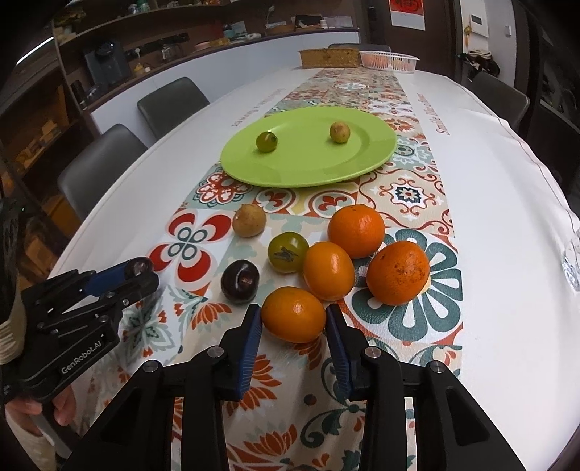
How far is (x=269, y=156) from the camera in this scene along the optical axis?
26.0 centimetres

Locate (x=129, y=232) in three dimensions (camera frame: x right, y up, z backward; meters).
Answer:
(-0.218, 0.023, -0.238)

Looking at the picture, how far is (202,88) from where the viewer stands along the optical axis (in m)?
1.021

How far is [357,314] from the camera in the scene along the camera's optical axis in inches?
5.34

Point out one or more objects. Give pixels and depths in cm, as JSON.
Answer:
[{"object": "orange", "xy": [293, 314], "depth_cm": 10.6}, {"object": "green tomato", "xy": [288, 251], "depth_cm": 14.6}, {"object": "tan fruit", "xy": [248, 220], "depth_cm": 17.3}, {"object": "green plate", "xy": [308, 170], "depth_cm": 22.5}]

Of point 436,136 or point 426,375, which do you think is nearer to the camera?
point 426,375

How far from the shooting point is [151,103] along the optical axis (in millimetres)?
717

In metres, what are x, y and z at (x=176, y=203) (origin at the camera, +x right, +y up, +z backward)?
(-0.148, 0.059, -0.250)

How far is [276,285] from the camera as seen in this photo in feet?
0.522

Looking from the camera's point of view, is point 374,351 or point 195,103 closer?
point 374,351

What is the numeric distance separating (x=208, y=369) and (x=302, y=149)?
258 mm

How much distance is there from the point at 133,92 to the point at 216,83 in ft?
2.094

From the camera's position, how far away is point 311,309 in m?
0.109

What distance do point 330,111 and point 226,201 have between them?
221 millimetres

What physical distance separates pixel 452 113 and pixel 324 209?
0.420m

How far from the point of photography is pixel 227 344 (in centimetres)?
8.2

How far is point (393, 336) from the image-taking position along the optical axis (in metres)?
0.122

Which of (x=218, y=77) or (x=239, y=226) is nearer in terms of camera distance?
(x=239, y=226)
